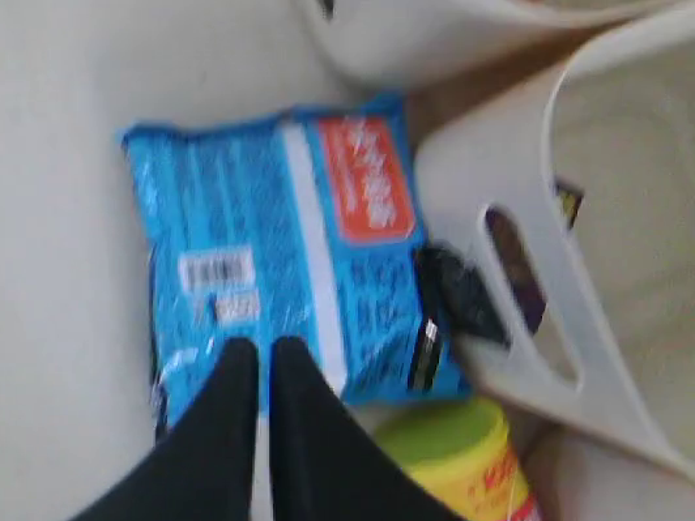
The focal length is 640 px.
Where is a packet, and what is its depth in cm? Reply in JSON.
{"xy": [284, 225], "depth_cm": 28.9}
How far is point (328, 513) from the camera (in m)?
0.065
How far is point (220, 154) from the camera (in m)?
0.295
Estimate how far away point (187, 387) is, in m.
0.295
